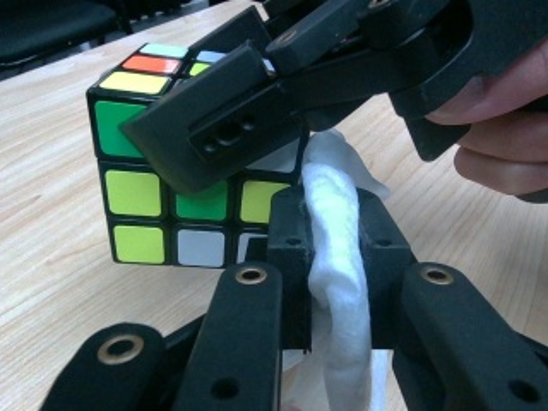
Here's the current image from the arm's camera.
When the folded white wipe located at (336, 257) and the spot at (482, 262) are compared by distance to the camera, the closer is the folded white wipe located at (336, 257).
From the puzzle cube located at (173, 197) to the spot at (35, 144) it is 25.8 cm.
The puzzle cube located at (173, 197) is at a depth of 9.0 cm.
